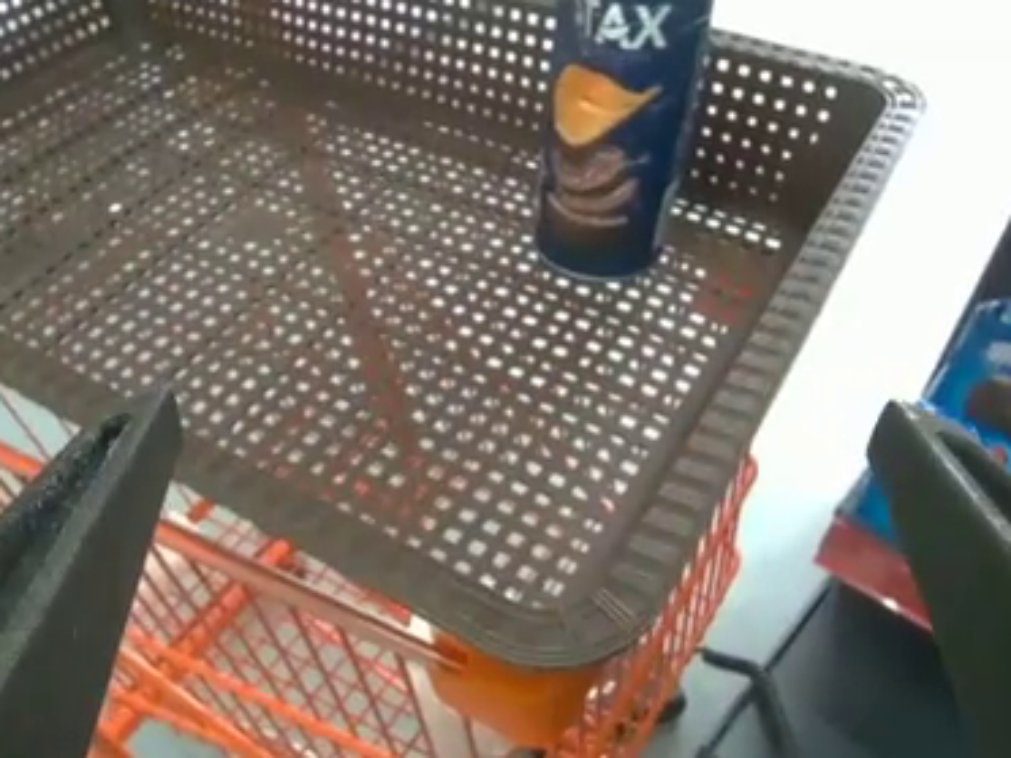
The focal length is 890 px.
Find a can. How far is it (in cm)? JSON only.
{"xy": [631, 17], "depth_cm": 32.9}
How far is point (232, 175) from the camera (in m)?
0.485
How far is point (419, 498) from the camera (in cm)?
35.3
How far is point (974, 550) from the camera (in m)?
0.102
